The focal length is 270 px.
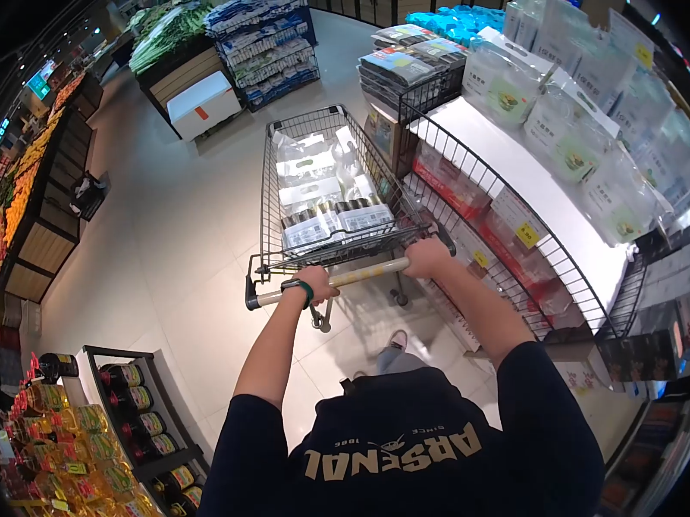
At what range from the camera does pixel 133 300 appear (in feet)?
5.260

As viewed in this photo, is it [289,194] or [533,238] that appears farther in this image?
[289,194]

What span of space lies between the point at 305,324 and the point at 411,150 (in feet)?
3.631

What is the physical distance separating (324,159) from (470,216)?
59.5 centimetres

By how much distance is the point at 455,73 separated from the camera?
601mm

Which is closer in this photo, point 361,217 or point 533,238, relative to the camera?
point 533,238

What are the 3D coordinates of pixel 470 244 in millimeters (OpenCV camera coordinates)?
(389, -42, 755)

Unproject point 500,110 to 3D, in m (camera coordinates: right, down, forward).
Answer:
(0.456, -0.429, 0.586)

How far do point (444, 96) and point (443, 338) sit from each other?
1.204 metres

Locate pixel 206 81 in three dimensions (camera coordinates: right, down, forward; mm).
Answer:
(-1150, -1514, 1646)

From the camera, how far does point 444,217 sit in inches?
32.75

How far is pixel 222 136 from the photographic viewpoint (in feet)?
6.479

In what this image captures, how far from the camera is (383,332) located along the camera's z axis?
143.3 cm

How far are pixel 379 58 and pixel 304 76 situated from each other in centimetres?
190.8

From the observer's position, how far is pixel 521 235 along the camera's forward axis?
0.522 metres

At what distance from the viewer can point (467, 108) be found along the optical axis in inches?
25.38

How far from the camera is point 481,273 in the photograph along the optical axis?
87.1cm

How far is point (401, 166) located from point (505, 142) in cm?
35.7

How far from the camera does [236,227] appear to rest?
5.174ft

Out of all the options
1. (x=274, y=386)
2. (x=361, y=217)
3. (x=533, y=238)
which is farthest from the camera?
(x=361, y=217)

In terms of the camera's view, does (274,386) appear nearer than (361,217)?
Yes

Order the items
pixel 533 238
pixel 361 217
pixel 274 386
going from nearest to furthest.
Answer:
pixel 274 386
pixel 533 238
pixel 361 217

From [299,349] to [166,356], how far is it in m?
0.950
